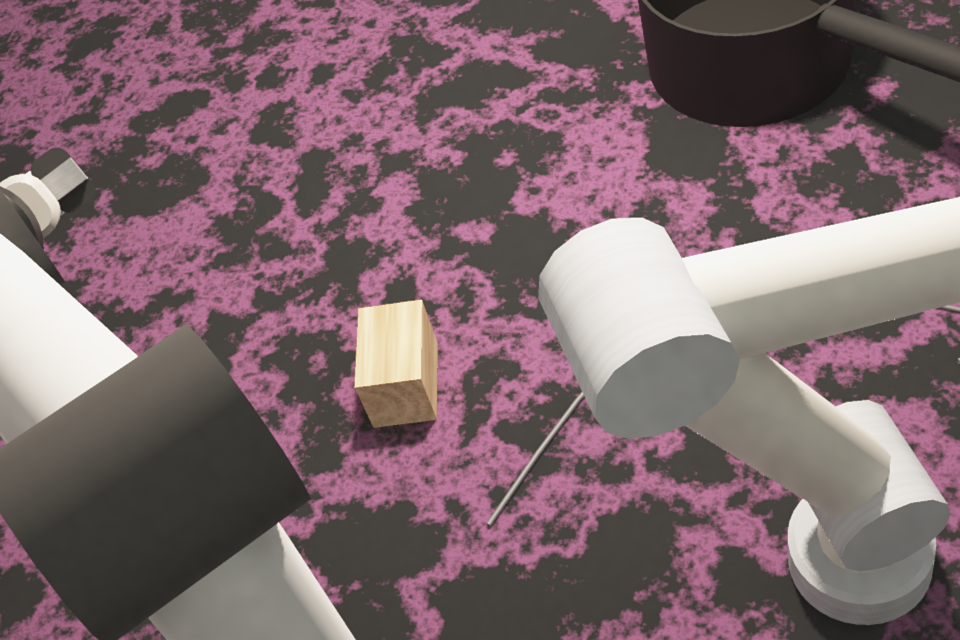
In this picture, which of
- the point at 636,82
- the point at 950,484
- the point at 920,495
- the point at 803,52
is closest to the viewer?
the point at 920,495

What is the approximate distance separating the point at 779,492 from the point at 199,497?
54.7 centimetres

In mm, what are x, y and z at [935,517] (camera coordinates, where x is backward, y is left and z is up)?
(-700, -243, -105)

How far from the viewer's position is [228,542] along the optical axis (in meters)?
0.375

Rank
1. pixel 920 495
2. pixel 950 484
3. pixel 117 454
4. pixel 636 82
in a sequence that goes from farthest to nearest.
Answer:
pixel 636 82 > pixel 950 484 > pixel 920 495 > pixel 117 454

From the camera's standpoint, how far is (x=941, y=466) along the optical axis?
82.4 centimetres

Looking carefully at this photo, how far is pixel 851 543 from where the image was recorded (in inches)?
27.23

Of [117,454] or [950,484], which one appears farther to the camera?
[950,484]

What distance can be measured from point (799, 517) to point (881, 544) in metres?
0.083

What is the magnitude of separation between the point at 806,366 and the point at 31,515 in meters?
0.637

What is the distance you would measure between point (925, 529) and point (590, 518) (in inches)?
8.71

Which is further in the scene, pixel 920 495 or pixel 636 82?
pixel 636 82

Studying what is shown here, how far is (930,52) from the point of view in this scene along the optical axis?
892mm

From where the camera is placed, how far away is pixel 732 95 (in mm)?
1012

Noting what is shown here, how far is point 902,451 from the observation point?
2.312 ft

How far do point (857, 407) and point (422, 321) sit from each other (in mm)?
319

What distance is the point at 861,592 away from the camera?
0.747 meters

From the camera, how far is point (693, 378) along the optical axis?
53.5 centimetres

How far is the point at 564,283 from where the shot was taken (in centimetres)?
55.0

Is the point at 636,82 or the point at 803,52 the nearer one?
the point at 803,52

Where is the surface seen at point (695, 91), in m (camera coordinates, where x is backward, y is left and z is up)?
(-1.026, -0.168, 0.179)

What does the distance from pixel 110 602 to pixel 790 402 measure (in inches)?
13.86

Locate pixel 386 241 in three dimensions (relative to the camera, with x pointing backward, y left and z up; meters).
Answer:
(-1.036, 0.074, 0.062)
